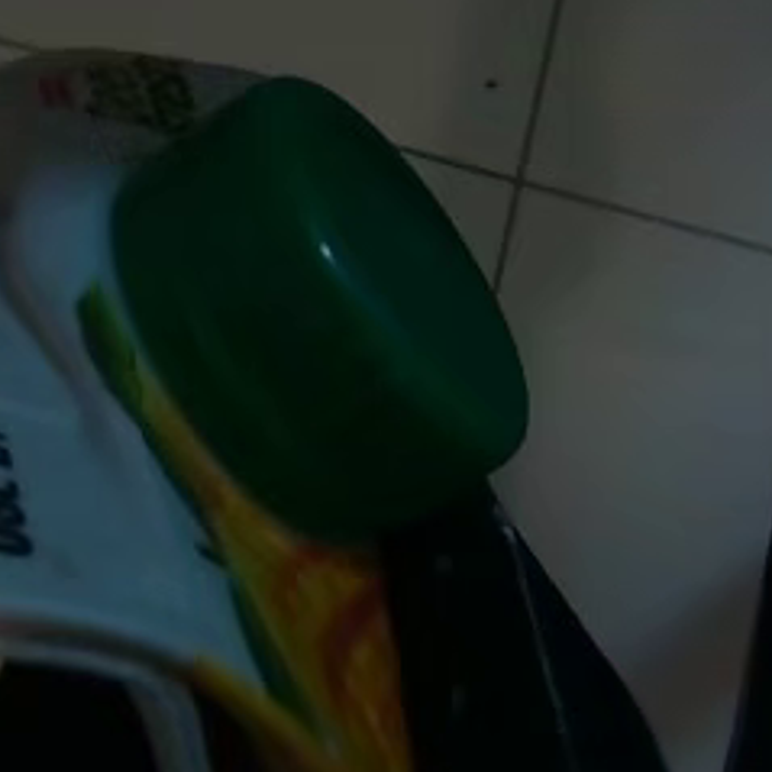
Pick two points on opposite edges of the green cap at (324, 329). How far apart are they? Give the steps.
Real size ≈ 2.5 cm
Endpoints: (193, 127), (441, 509)
Apparent size = sqrt((441 - 193)^2 + (509 - 127)^2) = 455 px
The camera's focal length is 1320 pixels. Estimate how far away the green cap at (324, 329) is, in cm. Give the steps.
Distance from the camera = focal length * real size / apparent size = 1320 * 2.5 / 455 = 7.3 cm
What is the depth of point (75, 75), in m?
0.111
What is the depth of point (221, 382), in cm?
6.8
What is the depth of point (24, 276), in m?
0.071
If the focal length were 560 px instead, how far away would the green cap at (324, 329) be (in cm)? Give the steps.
Distance from the camera = focal length * real size / apparent size = 560 * 2.5 / 455 = 3.1 cm
